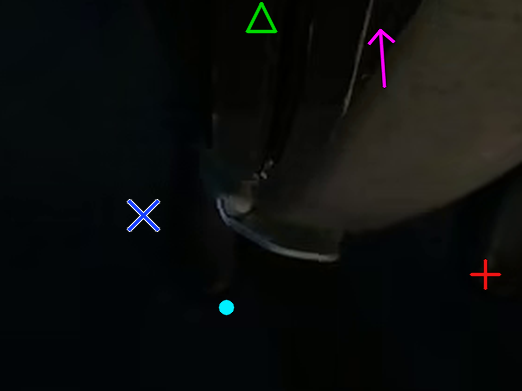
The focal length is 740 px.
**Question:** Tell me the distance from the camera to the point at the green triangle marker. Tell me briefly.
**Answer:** Somewhere near 7.2cm.

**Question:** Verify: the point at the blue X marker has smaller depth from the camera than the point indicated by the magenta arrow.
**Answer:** no

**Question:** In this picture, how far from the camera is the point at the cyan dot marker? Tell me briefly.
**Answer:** 63.4cm, roughly.

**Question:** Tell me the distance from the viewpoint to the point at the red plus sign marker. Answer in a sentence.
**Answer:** It's about 65.7cm away.

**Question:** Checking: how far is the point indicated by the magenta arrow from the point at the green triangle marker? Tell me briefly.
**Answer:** Best guess: 1.2cm.

